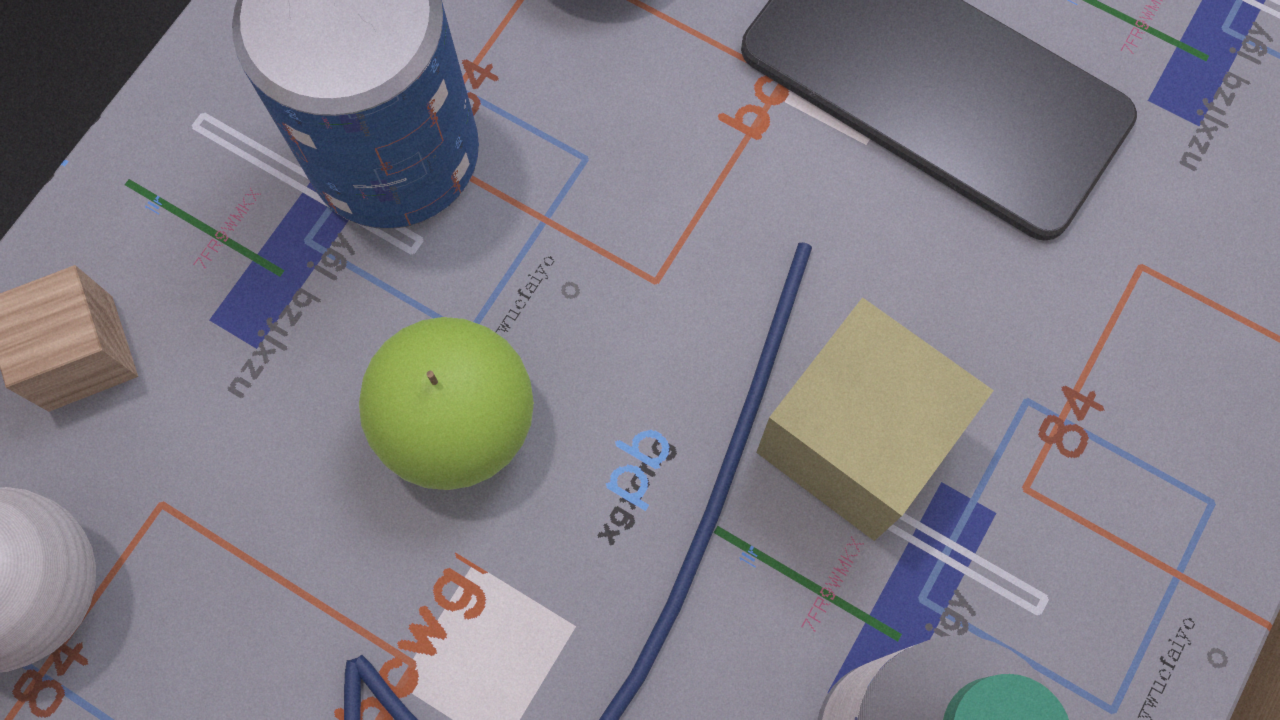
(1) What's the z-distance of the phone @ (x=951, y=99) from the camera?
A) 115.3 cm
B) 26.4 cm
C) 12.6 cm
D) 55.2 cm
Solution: D
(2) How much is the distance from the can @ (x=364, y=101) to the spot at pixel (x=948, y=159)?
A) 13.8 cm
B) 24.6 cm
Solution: B
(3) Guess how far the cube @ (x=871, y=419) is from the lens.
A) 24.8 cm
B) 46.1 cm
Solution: B
